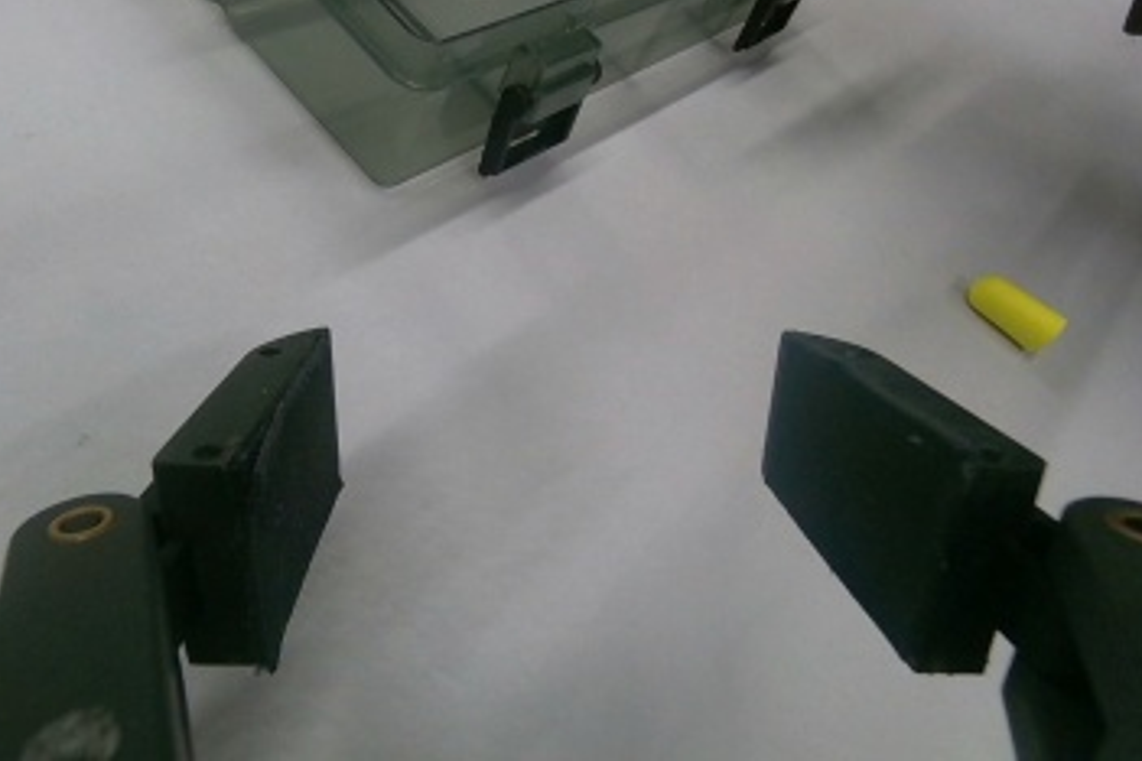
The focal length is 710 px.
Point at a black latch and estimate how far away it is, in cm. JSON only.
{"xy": [551, 79], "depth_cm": 14.9}
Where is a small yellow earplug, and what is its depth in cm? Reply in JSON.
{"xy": [1006, 304], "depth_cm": 20.2}
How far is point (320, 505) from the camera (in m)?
0.095
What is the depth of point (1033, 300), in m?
0.201
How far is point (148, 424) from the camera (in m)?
0.121
